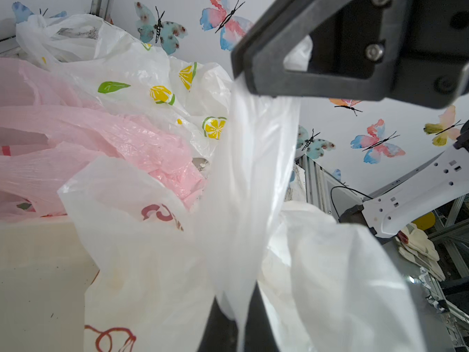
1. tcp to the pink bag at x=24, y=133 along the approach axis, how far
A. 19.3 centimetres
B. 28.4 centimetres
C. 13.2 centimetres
C. 13.2 centimetres
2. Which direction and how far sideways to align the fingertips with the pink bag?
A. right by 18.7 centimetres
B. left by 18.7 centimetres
B. left by 18.7 centimetres
